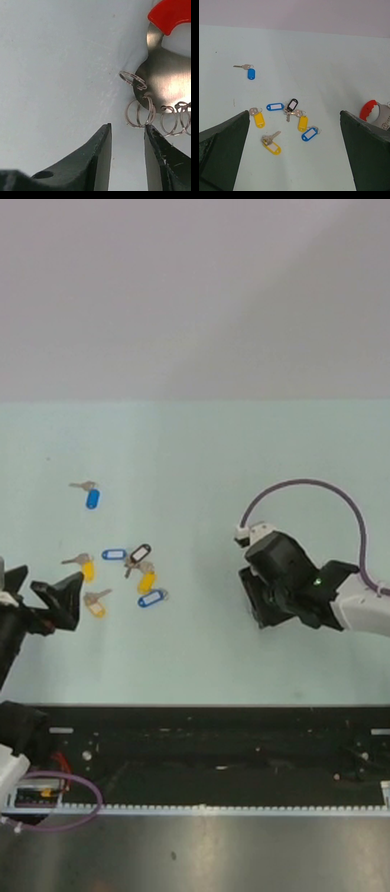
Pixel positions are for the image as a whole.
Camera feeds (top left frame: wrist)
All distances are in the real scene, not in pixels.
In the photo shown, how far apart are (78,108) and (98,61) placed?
0.04 metres

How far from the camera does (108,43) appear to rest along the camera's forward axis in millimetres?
176

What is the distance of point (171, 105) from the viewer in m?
0.18

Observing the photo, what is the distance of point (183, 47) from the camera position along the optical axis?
165 millimetres

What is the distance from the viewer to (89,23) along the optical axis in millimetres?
175

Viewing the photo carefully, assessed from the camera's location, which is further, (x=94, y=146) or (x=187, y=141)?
(x=187, y=141)

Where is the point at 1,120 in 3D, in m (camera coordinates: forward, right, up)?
(0.213, -0.077, -0.021)

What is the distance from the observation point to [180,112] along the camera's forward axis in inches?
6.95

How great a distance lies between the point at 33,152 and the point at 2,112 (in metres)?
0.04

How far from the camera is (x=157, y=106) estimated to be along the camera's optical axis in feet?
0.59

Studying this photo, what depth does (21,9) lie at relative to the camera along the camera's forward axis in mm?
184

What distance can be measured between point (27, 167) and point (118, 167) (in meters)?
0.08

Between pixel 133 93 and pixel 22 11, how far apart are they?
100 millimetres

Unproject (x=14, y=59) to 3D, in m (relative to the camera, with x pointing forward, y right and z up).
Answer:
(0.195, -0.061, 0.027)

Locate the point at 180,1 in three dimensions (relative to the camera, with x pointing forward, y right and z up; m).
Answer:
(0.155, 0.056, 0.062)

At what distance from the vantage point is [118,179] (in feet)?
0.67

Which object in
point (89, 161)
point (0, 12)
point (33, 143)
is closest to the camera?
point (89, 161)

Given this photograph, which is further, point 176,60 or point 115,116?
point 115,116

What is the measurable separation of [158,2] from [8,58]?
4.70 inches

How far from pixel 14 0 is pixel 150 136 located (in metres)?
0.14

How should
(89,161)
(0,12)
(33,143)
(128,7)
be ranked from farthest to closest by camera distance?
(33,143) > (0,12) > (128,7) > (89,161)

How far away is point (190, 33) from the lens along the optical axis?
0.16m

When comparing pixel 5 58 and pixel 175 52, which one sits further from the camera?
pixel 5 58
